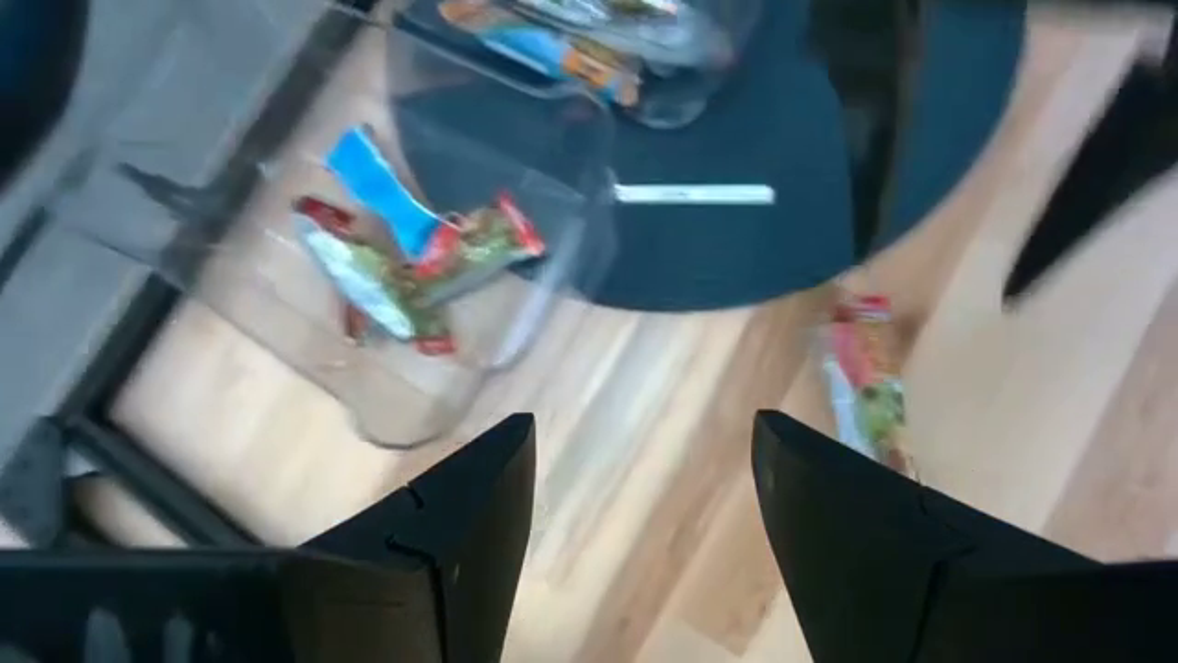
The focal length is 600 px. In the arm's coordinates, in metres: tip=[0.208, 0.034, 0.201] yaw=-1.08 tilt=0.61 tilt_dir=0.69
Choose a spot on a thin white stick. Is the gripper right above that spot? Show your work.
Thin white stick: at (691, 194)
Going straight down, the gripper lands at: (669, 473)
Gap right in the picture ~ 0.017 m
Gap up in the picture ~ 0.155 m
Picture right, in the arm's axes = (cos(yaw), sin(yaw)) = (cos(-1.08), sin(-1.08)) = (0.471, -0.882)
Picture up, in the arm's axes = (-sin(yaw), cos(yaw)) = (0.882, 0.471)
Move = gap right * picture right + gap up * picture up = 0.017 * (0.471, -0.882) + 0.155 * (0.882, 0.471) = (0.145, 0.058) m
Goal = tip + move = (0.208, 0.034) + (0.145, 0.058) = (0.353, 0.092) m
Distance to move = sqrt(0.145**2 + 0.058**2) = 0.156 m
Lined up (within 0.02 m)? 0.156 >= 0.02, so no
